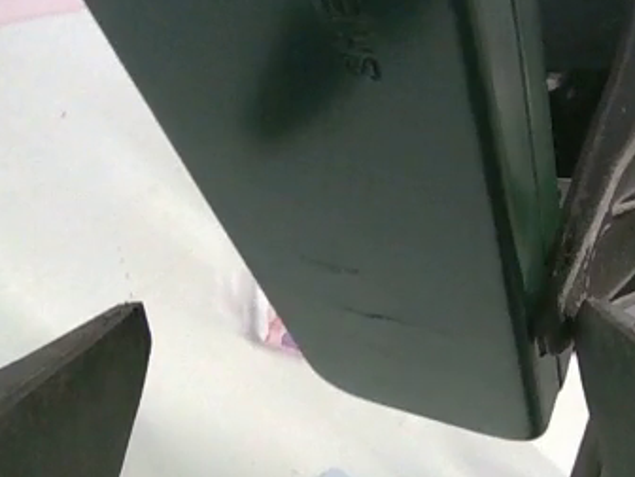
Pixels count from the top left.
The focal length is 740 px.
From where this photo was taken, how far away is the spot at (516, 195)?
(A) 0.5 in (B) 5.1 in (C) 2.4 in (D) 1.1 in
B
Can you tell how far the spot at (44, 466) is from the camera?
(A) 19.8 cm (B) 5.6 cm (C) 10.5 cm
C
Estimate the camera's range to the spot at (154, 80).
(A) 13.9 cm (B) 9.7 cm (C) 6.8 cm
A
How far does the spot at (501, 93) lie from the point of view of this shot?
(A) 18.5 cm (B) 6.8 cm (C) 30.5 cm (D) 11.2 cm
D
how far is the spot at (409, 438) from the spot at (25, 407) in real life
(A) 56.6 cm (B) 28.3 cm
A
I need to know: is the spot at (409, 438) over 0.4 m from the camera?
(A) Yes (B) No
A
